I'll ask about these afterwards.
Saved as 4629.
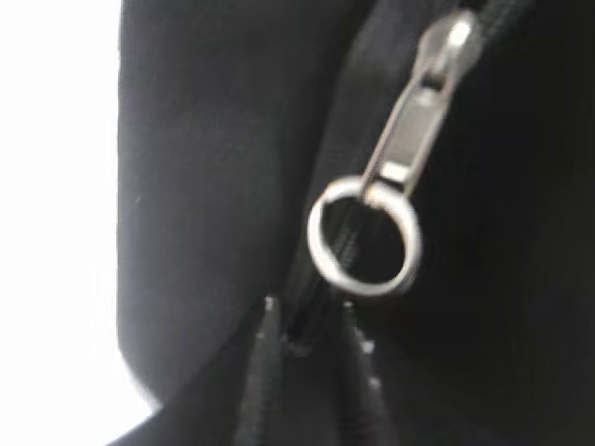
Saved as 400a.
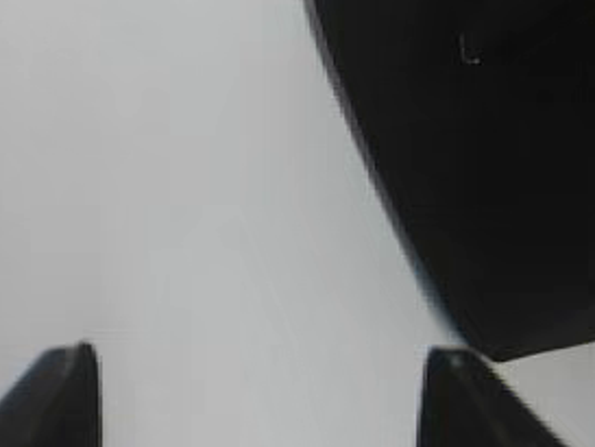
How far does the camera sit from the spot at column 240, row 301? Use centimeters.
31.5 centimeters

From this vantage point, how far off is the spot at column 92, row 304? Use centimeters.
30.6 centimeters

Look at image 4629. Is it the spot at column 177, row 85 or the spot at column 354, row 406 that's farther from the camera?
the spot at column 177, row 85

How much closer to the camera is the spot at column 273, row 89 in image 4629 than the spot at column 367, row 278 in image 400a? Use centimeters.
20.2 centimeters

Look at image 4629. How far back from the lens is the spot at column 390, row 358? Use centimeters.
8.9 centimeters

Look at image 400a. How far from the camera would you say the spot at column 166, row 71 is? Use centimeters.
33.4 centimeters

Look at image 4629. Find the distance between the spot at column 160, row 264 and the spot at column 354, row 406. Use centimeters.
9.2 centimeters

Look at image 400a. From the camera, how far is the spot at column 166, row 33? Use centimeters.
33.8 centimeters

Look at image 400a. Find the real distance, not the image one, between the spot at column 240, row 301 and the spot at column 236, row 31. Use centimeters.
9.0 centimeters

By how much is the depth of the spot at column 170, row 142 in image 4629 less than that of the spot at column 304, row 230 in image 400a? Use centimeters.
19.4 centimeters

